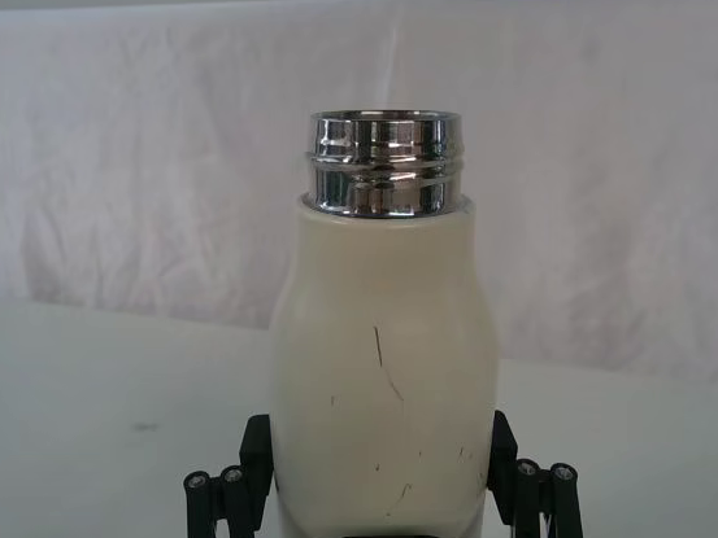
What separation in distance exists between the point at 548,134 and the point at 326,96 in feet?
0.668

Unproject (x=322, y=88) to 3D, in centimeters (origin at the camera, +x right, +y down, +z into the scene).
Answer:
(-3.4, -16.9, 47.7)

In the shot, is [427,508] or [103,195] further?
[103,195]

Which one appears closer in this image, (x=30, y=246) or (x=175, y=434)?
(x=175, y=434)

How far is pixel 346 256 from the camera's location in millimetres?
121

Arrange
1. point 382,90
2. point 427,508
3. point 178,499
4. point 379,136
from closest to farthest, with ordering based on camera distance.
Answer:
point 379,136 < point 427,508 < point 178,499 < point 382,90

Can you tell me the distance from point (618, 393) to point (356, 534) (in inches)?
13.26

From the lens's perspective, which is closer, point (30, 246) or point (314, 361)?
point (314, 361)

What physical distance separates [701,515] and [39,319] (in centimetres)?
58.4

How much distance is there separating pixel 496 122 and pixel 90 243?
0.474 metres

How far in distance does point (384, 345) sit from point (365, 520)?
52 mm

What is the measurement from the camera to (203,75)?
1.644 feet

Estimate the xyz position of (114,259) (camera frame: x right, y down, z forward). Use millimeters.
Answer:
(-288, -11, 599)

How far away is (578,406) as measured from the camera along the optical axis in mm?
389

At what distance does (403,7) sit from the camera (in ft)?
1.439

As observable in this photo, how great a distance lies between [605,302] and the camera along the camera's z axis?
48.2 centimetres

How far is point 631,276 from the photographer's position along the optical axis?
469mm

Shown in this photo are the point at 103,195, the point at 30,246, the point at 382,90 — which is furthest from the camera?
the point at 30,246

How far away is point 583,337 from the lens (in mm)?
498

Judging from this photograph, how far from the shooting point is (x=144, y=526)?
0.281m

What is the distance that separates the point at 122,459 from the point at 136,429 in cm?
3.1

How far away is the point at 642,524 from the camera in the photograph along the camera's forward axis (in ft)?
0.932

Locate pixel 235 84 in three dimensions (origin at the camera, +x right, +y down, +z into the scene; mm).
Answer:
(-121, -180, 496)
